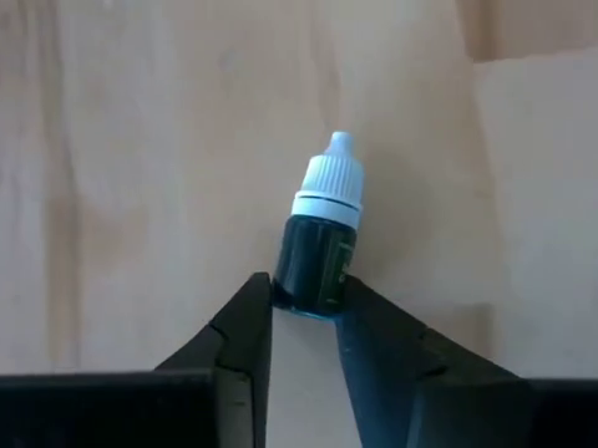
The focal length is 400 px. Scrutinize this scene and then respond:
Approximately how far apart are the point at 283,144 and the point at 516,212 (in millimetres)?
67

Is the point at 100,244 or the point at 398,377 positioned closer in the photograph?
the point at 398,377

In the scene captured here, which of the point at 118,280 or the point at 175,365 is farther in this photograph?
the point at 118,280

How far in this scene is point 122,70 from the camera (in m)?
0.121

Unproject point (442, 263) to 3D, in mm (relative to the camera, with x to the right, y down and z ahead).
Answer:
(39, 11, 111)

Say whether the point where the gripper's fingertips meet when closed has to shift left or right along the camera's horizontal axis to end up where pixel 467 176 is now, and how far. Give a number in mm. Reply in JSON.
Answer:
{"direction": "right", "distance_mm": 43}

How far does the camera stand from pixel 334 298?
0.318 feet

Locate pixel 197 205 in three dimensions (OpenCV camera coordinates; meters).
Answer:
(-0.029, -0.005, 0.114)

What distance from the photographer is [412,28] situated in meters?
0.121

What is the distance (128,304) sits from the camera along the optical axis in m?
0.110

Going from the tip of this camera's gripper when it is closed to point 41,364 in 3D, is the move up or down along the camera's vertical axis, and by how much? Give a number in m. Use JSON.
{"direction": "down", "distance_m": 0.019}

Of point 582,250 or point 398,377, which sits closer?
point 398,377

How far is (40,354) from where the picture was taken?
10.9 centimetres

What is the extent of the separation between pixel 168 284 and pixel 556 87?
0.402 ft

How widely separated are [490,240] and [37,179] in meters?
0.131

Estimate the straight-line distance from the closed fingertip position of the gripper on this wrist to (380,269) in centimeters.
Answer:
2.0

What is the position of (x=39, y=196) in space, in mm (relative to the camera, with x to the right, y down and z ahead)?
(-78, -8, 115)

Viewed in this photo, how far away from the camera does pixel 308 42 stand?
0.121 m

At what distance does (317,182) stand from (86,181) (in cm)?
6.9

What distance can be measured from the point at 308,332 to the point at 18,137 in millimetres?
105

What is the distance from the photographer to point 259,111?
0.118 m

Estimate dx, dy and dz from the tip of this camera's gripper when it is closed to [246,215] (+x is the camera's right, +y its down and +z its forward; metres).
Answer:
(-0.019, -0.022, 0.004)

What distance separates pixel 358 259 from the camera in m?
0.111

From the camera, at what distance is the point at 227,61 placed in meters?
0.121

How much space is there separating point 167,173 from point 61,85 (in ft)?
0.149
